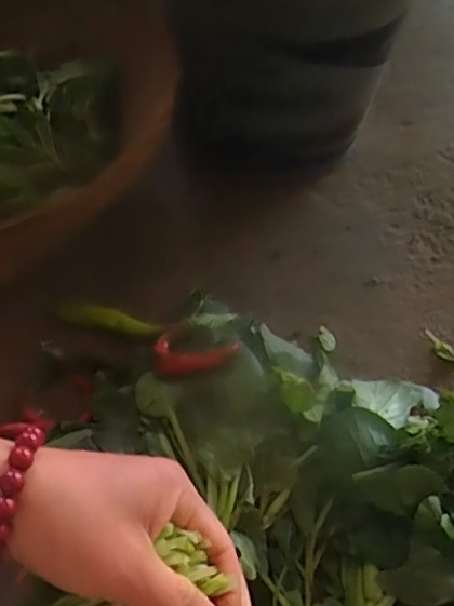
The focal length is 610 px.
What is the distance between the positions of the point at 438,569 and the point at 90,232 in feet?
1.467

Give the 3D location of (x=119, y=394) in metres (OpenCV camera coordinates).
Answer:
(-0.094, 0.081, 0.521)

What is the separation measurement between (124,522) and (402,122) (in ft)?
2.152

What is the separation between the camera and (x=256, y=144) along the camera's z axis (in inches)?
24.98

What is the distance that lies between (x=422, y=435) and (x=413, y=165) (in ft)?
1.214

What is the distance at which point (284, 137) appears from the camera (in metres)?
0.631

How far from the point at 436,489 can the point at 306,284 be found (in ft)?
0.820

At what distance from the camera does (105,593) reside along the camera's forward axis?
0.226 metres

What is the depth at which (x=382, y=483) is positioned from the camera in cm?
45.8

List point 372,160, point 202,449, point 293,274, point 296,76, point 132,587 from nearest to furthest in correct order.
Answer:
point 132,587
point 202,449
point 296,76
point 293,274
point 372,160

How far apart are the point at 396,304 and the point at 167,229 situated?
0.255 metres

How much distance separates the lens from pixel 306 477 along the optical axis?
1.613 ft

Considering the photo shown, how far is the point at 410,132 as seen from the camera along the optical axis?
75.1 cm

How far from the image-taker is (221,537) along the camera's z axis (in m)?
0.263

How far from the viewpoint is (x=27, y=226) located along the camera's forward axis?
0.528m

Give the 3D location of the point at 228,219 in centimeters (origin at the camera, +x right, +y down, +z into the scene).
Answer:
(0.1, -9.1, 68.0)

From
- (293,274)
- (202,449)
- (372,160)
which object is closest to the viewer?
(202,449)

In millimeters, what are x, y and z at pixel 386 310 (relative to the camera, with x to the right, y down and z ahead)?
(158, 8, 620)

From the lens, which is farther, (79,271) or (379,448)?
(79,271)

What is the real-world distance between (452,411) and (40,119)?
0.444 m

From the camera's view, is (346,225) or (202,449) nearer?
(202,449)

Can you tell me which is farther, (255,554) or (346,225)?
(346,225)

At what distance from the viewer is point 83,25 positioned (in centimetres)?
65.1
